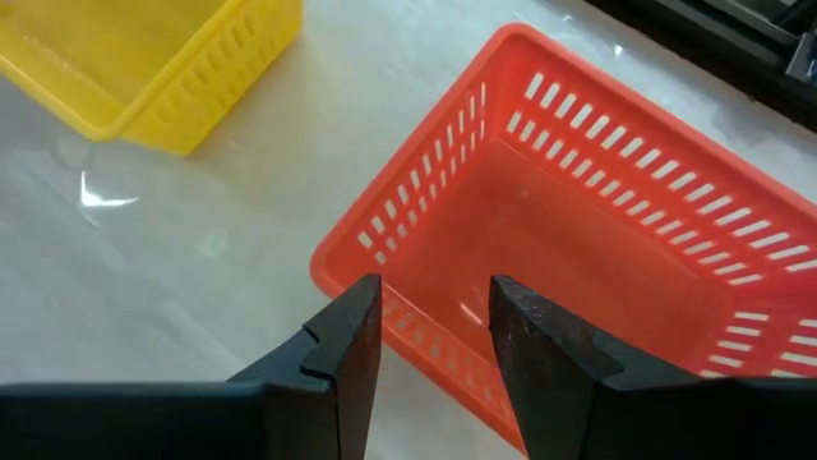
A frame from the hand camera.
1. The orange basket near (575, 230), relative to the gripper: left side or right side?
It's right for the orange basket near (575, 230).
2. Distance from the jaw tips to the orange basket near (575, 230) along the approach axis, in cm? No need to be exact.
Around 7 cm to go.
